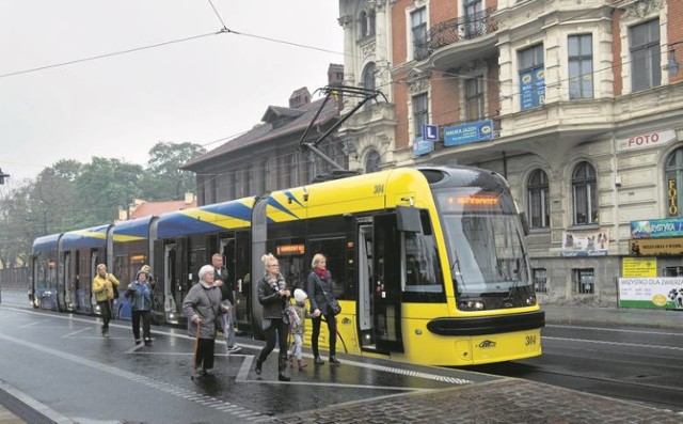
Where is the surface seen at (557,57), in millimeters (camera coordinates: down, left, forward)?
(-5352, -7474, 25406)

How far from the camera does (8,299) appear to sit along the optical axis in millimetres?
48000

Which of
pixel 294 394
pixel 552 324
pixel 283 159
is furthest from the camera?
pixel 283 159

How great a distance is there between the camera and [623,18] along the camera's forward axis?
24.7m

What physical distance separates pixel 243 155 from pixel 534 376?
1538 inches

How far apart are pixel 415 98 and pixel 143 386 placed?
25.8m

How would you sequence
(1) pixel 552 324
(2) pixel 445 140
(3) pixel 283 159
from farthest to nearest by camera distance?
1. (3) pixel 283 159
2. (2) pixel 445 140
3. (1) pixel 552 324

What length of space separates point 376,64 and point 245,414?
29.8 m

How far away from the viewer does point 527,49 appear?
27.0 meters

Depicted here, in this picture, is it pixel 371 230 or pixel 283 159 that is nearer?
pixel 371 230

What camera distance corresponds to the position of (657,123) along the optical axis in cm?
2336

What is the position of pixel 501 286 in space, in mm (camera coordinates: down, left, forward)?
(1117, -2386, 10984)

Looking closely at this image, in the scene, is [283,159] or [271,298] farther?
[283,159]

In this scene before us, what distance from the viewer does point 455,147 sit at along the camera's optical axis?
94.3 ft

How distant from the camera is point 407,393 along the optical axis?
8469mm

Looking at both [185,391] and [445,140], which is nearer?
[185,391]

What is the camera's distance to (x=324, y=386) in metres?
9.25

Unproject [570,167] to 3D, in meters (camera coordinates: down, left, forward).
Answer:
(-1.61, -8.20, 26.31)

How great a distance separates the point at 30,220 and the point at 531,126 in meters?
66.5

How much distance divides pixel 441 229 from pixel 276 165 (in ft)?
113

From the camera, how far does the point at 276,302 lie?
9.83 metres

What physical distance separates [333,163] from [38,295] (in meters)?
17.7

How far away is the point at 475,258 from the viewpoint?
1095cm
